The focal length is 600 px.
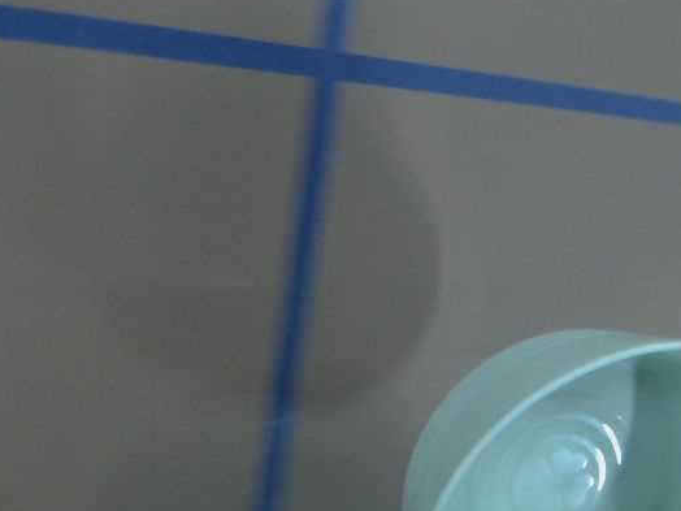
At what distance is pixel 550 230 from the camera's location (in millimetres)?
256

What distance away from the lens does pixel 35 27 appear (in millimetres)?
187

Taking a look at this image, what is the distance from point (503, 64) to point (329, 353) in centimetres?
13.3

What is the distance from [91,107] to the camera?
196 mm

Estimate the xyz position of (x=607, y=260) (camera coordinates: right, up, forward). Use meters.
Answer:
(0.121, -0.002, 0.268)

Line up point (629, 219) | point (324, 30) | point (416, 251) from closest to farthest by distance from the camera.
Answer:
1. point (324, 30)
2. point (416, 251)
3. point (629, 219)

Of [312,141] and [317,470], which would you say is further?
[317,470]

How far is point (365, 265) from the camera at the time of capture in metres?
0.235

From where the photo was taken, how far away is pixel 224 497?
0.238 metres

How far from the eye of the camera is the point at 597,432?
0.652ft

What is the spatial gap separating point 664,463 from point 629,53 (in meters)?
0.164

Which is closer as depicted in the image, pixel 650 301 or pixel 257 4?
pixel 257 4

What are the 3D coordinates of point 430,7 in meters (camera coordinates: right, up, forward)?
(0.034, 0.092, 0.221)

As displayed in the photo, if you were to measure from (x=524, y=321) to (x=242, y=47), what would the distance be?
162 millimetres

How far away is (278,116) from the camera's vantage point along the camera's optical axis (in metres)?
0.214

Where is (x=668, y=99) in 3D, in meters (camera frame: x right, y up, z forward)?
(0.146, 0.069, 0.260)

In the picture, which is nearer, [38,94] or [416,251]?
[38,94]

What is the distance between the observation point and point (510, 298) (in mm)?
257

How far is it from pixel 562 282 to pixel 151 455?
0.182 meters

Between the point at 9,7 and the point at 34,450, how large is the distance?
14.5cm

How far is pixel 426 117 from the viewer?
229 mm

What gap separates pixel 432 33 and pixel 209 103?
87 mm

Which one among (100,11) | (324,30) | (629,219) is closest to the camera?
(100,11)
